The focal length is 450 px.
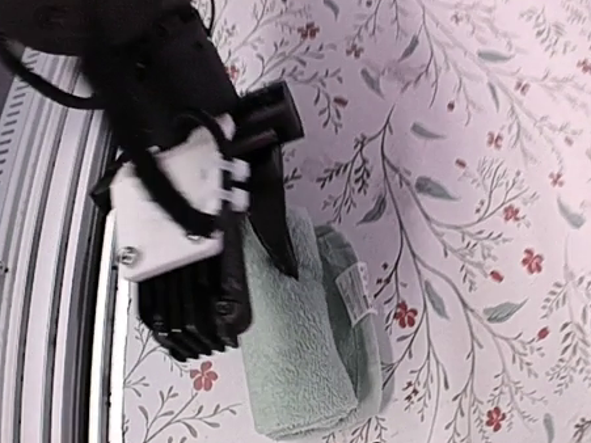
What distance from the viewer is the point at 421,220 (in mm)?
288

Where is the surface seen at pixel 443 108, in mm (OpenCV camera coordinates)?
(112, -86, 319)

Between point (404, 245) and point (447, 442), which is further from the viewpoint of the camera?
point (404, 245)

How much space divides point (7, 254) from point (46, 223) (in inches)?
1.77

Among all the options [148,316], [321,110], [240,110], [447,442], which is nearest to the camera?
[148,316]

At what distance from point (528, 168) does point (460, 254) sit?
8.8 cm

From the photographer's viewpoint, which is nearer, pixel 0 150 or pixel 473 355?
pixel 473 355

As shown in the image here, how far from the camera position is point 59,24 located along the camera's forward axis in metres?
0.10

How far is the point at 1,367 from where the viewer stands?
27.7 centimetres

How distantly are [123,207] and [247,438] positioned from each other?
0.17m

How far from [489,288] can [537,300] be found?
0.04m

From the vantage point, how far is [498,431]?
23.3 centimetres

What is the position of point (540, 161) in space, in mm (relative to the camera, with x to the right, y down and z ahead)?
(181, -45, 295)

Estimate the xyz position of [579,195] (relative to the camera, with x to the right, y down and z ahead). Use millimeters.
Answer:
(208, -20, 282)

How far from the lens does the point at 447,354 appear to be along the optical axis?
0.837 feet

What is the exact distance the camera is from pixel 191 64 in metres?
0.18

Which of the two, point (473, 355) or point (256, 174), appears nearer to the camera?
point (256, 174)

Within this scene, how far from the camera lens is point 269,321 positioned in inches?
9.11

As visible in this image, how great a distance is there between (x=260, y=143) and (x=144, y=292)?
0.08 metres

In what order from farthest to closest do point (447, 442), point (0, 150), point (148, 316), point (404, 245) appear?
1. point (0, 150)
2. point (404, 245)
3. point (447, 442)
4. point (148, 316)

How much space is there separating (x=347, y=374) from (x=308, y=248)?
2.93 inches

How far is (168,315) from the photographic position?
5.15 inches

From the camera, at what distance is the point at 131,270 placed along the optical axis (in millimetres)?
139
